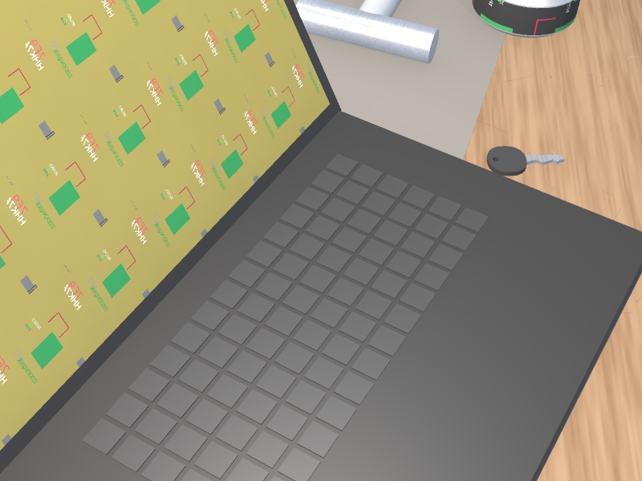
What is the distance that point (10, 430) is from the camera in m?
0.507

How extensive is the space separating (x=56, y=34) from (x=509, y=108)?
348 millimetres

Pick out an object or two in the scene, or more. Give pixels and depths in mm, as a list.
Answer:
- key (516,160): 691 mm

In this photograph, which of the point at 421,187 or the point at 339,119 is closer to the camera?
the point at 421,187

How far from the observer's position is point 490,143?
2.325 feet

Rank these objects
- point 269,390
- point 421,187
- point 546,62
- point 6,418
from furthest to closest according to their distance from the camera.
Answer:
point 546,62
point 421,187
point 269,390
point 6,418

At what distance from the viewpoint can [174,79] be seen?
0.588 m

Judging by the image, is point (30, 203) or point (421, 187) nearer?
point (30, 203)

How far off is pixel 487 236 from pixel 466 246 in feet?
0.056

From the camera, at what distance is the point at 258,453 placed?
515 mm

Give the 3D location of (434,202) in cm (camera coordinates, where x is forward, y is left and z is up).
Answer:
(64.6, -7.3, 2.5)

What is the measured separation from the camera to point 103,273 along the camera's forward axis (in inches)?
21.68

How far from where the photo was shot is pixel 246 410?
0.533 m

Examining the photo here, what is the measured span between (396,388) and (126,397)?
0.145 metres

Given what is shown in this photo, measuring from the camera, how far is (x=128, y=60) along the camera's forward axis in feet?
1.844

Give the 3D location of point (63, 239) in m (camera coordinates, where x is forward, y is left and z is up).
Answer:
(0.530, 0.136, 0.001)

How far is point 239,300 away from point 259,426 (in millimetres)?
86

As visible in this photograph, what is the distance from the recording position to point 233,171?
2.057 feet
